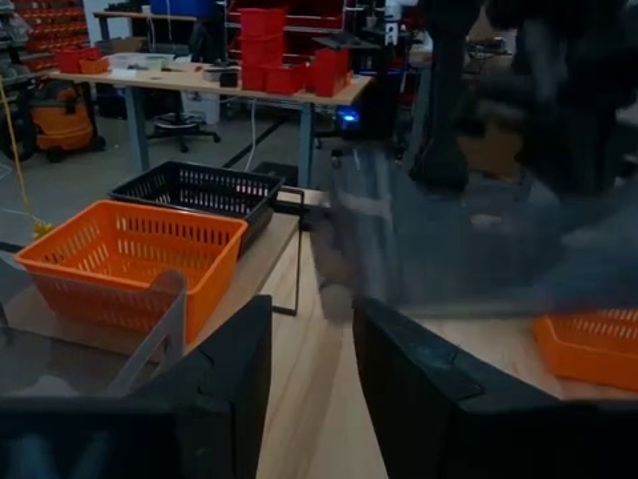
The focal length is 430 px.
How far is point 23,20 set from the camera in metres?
3.42

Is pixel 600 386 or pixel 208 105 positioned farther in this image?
pixel 208 105

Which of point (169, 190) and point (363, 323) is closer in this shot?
point (363, 323)

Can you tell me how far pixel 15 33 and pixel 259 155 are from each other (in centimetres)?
226.2

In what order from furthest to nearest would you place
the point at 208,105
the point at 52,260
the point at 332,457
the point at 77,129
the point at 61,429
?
the point at 208,105, the point at 77,129, the point at 332,457, the point at 52,260, the point at 61,429

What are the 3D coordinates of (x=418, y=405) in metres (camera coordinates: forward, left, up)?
(0.073, -0.016, -0.027)

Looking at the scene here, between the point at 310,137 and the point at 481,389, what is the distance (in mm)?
2669

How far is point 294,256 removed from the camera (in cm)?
71.7

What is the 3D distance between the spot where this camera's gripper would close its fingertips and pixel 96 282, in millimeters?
255

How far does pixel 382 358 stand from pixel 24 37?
4534 millimetres

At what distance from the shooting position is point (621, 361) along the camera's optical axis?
490mm

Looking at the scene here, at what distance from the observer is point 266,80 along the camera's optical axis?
2.22 meters

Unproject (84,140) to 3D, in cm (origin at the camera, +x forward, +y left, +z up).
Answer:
(339.5, 194.4, 82.2)

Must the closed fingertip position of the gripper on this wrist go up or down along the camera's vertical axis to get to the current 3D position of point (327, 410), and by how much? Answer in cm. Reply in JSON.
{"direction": "down", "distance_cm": 15.9}

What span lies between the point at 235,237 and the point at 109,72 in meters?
2.64

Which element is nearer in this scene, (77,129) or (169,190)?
(169,190)

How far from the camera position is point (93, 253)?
1.259 ft

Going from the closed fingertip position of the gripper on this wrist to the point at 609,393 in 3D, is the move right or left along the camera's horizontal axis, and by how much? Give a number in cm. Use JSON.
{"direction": "right", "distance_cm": 32.3}

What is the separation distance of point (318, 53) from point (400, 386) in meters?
2.40

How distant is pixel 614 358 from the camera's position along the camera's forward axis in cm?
49.1

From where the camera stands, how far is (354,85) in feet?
8.25

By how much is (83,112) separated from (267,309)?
12.948 ft

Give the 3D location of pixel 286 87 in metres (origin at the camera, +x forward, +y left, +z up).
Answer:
(2.228, 0.173, 0.788)

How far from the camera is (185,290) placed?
0.858ft

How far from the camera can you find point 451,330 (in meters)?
0.58

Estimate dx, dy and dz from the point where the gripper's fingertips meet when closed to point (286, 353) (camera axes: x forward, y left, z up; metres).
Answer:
(0.411, 0.041, -0.118)

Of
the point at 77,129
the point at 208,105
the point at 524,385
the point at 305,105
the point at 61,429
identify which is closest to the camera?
the point at 61,429
